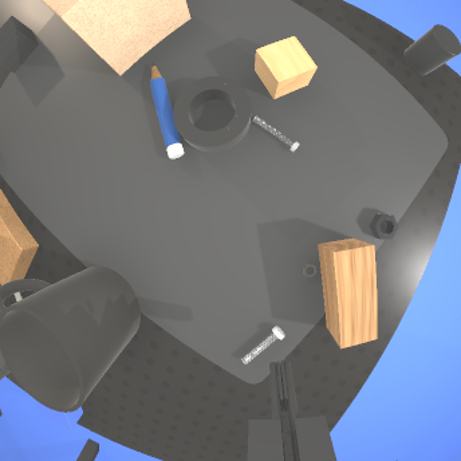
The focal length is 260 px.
**The cube @ (284, 66): lateral and vertical shift needed to align the TCP?**
right 0.4 cm, up 19.4 cm

**What lateral offset separates the box @ (2, 237) from the gripper's fingertips?**
left 24.4 cm

**What's the approach distance from the fingertips to the nut @ (389, 229)?**
roughly 5.8 cm

